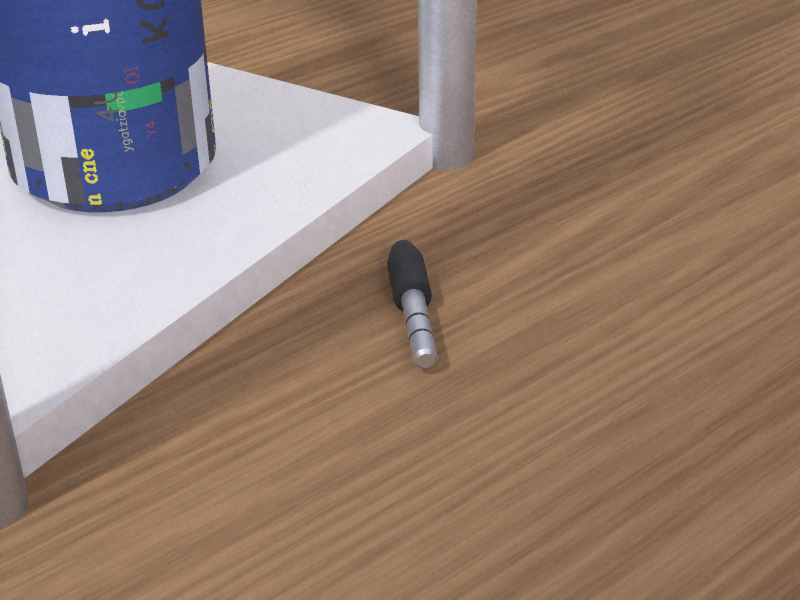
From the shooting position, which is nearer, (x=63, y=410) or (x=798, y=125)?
(x=63, y=410)

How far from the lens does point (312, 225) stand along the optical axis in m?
0.379

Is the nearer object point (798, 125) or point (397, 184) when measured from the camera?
point (397, 184)

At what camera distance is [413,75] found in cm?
49.5

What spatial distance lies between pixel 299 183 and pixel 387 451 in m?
0.116

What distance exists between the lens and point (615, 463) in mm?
305

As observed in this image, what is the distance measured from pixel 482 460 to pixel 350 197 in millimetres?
115

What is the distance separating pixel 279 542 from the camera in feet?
0.934

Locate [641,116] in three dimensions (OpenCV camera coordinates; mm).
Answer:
(85, -65, 462)

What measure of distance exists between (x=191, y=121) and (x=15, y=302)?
0.248 ft

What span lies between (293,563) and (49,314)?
4.13 inches

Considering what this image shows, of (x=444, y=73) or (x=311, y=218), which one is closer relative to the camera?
(x=311, y=218)

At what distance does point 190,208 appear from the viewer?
1.264ft

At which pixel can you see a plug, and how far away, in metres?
(413, 300), 0.349 metres

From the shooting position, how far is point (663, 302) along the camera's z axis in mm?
362

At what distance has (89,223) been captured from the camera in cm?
37.9

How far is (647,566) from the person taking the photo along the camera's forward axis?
277 millimetres

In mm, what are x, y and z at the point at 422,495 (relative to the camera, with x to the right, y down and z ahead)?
(5, 44, 297)
